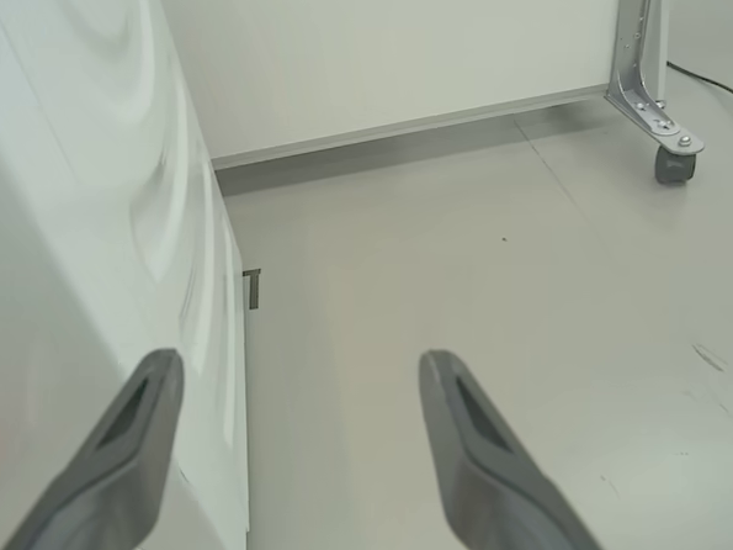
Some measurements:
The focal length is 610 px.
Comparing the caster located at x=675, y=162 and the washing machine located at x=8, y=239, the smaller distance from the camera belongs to the washing machine.
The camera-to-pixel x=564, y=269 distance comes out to 735 mm.
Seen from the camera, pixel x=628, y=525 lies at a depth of 494 mm.
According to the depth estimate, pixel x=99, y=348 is 270 mm from the camera.
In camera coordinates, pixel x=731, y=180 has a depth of 832 mm.
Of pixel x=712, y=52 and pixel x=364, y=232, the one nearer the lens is pixel x=364, y=232.
